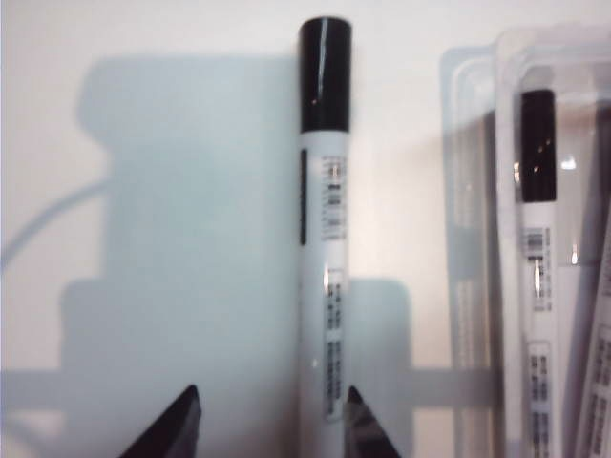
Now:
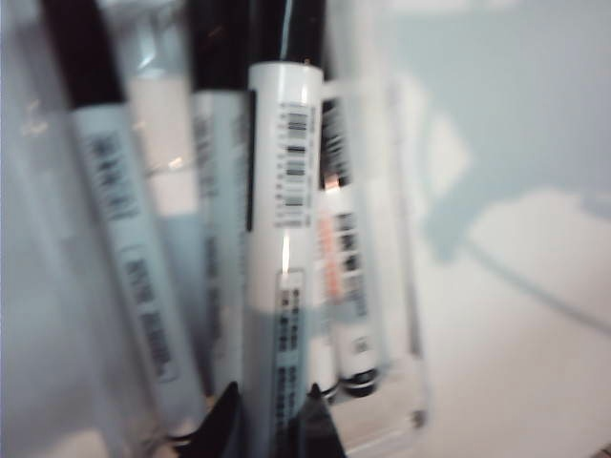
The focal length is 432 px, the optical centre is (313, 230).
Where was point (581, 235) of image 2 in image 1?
out of view
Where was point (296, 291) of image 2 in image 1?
moved
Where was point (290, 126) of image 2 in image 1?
moved
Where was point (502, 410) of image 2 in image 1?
out of view
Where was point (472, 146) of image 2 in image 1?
out of view
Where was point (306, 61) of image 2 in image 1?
moved
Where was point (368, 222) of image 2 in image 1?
out of view
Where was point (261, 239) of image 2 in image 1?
moved
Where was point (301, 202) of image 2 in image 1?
moved
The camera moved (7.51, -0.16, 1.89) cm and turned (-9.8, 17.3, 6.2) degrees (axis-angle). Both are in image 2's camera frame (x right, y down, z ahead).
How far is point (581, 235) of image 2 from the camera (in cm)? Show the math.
Match in image 1: out of view, so can't triangulate
Depth by eye ≈ 20.1 cm
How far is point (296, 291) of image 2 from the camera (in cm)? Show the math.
Match in image 1: it moved, so can't triangulate
Depth by eye ≈ 8.4 cm
